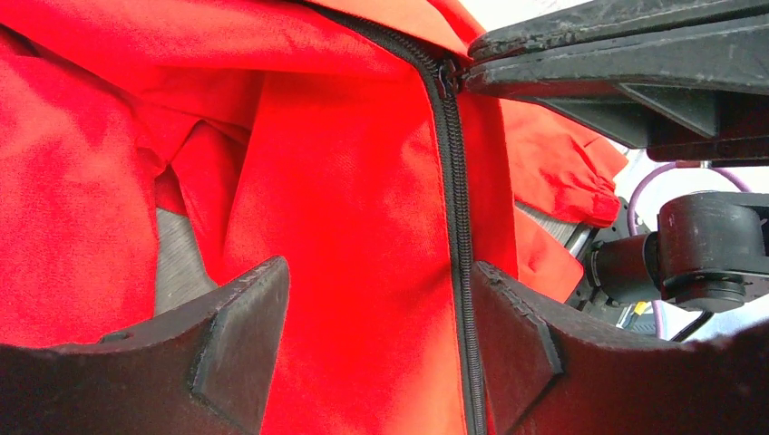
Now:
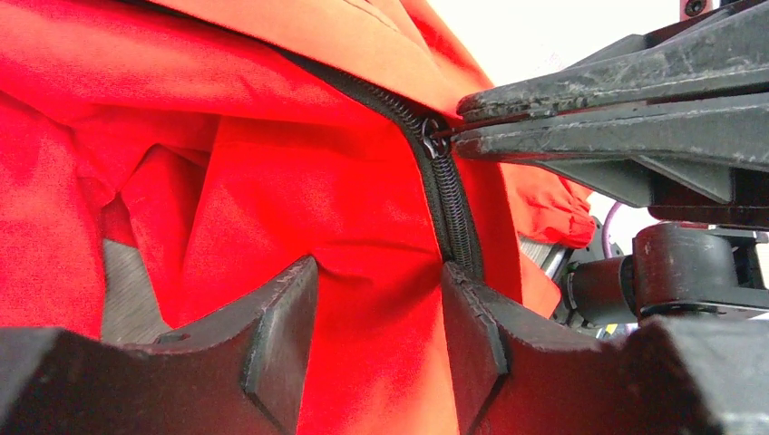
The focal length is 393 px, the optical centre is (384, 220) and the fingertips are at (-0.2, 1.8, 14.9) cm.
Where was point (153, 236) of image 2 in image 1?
[199, 206]
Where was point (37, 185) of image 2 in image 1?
[105, 151]
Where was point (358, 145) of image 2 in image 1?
[384, 100]
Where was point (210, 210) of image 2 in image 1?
[251, 180]
